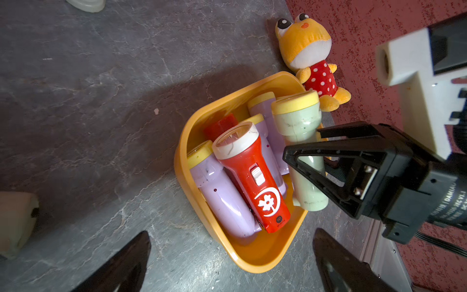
Measured sideways from the fingers, the position of the orange storage box at x=266, y=246 is 3.9cm to the right.
Using the gripper's own axes, the move from the fingertips to the orange plush toy at x=304, y=38 is 14.1cm to the right, 11.8cm up and 30.9cm forward.
The axial distance from the jaws to the orange storage box at x=266, y=246 is 5.3cm.
The approach-axis offset between the TCP and the red flashlight at x=237, y=145 is 6.9cm.
